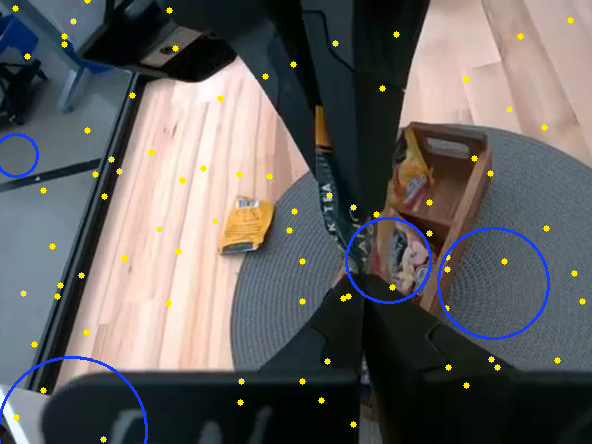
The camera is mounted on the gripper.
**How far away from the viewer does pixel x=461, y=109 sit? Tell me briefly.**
It's roughly 42.5 cm from the lens.

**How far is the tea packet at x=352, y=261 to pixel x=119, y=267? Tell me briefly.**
About 46.4 cm apart.

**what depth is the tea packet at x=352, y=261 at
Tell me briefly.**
Around 10.5 cm.

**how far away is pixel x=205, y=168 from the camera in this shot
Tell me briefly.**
Somewhere near 53.5 cm.

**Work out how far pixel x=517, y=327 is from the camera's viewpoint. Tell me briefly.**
It's about 30.1 cm away.

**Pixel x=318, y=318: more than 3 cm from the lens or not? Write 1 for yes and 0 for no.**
1

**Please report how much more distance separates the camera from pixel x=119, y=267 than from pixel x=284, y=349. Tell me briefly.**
It's 43.9 cm deeper.

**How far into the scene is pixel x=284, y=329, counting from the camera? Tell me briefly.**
I'd estimate 37.8 cm.

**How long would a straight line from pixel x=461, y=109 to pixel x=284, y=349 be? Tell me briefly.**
approx 42.9 cm

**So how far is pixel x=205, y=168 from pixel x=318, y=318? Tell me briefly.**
About 48.2 cm.

